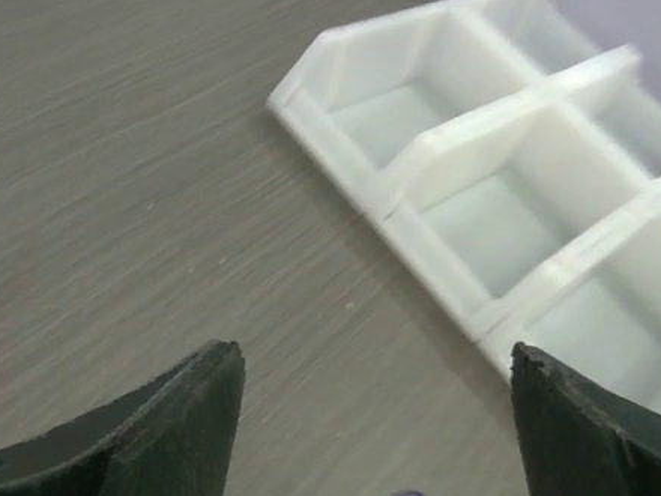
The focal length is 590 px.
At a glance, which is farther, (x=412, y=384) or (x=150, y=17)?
(x=150, y=17)

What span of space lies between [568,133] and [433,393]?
0.761ft

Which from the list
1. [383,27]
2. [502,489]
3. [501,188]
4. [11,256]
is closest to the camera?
[502,489]

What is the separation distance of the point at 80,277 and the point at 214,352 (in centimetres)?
27.1

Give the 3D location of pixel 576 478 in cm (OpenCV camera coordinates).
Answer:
(4.3, 4.0, 9.7)

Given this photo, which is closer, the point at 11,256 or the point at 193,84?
the point at 11,256

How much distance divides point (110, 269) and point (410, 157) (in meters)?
0.207

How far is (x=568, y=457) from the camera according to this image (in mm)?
100

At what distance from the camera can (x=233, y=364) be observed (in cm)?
14.4

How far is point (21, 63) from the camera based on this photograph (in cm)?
46.7

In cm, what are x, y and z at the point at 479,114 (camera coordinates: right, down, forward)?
(10.8, -9.6, 42.5)

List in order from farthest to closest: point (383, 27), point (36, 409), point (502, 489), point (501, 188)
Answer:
point (501, 188), point (383, 27), point (502, 489), point (36, 409)

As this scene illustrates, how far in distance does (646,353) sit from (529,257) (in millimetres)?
117

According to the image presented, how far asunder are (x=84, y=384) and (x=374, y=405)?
16.9 cm

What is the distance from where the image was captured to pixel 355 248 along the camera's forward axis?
1.420 feet

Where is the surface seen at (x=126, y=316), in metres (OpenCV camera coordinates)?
(-0.123, 0.042, 0.368)

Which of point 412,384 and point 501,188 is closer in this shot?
point 412,384

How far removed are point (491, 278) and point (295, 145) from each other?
18.7 centimetres

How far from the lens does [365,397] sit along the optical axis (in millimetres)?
368

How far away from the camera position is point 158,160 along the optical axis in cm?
44.2

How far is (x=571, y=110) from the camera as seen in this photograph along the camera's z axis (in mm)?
454

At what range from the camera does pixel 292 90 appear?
449 millimetres

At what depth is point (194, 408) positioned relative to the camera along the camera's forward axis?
0.373ft
